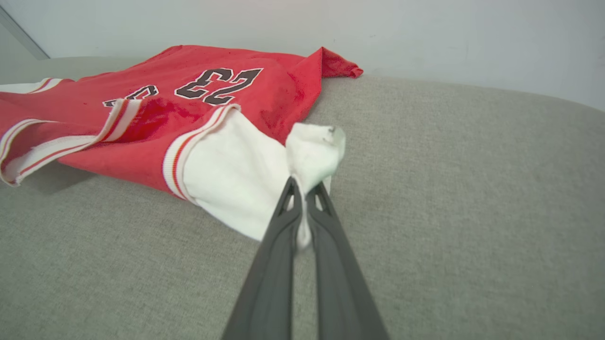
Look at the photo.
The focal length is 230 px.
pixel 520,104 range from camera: 0.26 m
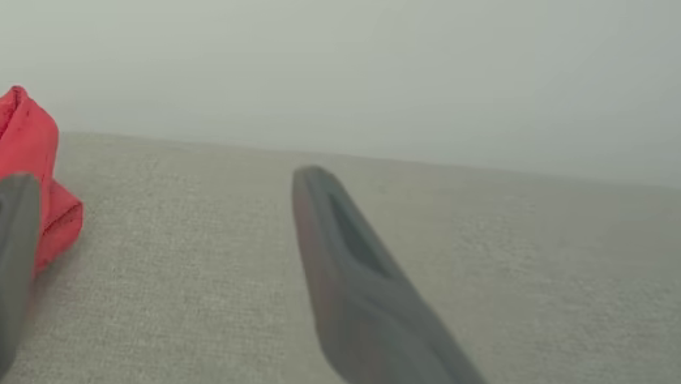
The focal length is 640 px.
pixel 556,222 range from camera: 0.42 m
